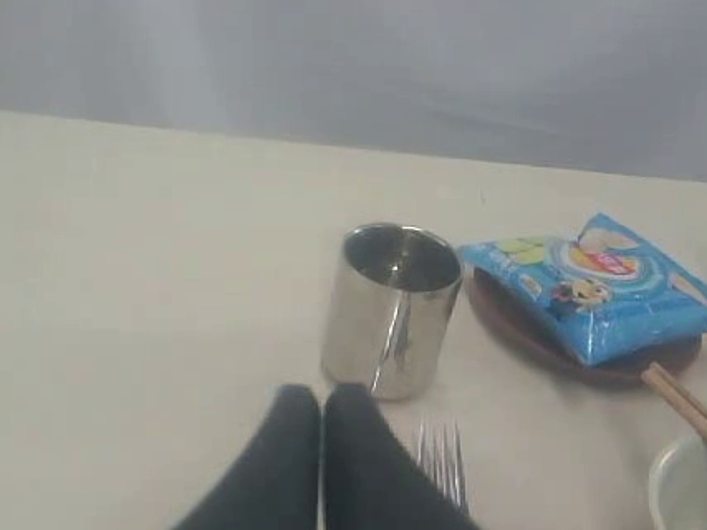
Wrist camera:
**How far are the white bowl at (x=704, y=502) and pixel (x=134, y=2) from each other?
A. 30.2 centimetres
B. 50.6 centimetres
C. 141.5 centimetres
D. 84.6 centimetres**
D.

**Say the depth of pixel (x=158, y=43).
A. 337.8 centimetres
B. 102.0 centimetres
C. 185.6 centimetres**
B.

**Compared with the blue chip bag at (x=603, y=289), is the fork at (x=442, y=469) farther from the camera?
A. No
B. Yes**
A.

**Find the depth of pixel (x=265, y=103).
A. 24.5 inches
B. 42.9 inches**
B.

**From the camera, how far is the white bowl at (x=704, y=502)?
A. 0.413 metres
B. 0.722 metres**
A.

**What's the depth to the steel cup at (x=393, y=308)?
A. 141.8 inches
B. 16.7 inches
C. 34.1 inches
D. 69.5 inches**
B.

